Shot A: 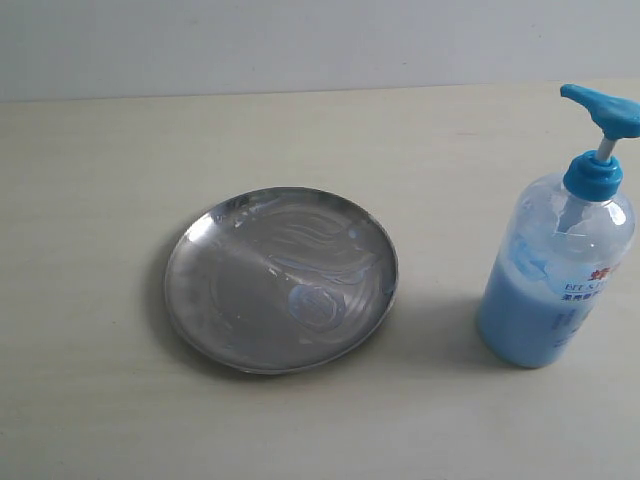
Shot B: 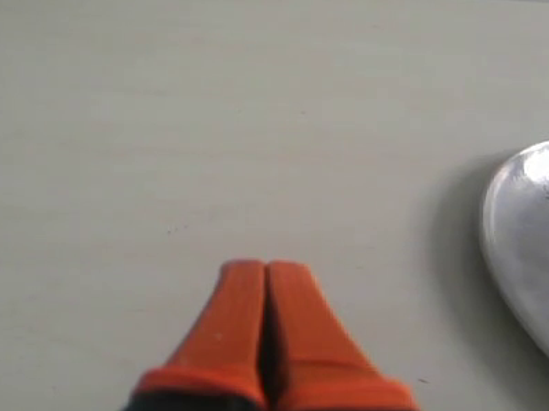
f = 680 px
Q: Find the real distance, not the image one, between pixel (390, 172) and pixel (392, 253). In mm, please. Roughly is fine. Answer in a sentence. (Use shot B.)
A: Taking depth into account, pixel (390, 172) and pixel (392, 253) are 73 mm apart.
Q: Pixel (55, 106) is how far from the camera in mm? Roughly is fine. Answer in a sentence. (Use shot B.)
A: By my estimate, pixel (55, 106) is 449 mm from the camera.
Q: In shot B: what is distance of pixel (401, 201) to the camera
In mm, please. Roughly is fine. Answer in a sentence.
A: Measured from the camera, pixel (401, 201) is 412 mm away.
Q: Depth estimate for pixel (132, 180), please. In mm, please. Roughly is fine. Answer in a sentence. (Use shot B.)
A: The distance from the camera to pixel (132, 180) is 401 mm.
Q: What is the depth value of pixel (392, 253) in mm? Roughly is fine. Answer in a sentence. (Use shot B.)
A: The depth at pixel (392, 253) is 377 mm.
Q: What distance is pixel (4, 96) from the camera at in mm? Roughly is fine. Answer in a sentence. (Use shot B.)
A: From the lens, pixel (4, 96) is about 451 mm away.
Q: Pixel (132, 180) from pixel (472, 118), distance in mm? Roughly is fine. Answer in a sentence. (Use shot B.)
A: A string stretched from pixel (132, 180) to pixel (472, 118) would measure 250 mm.
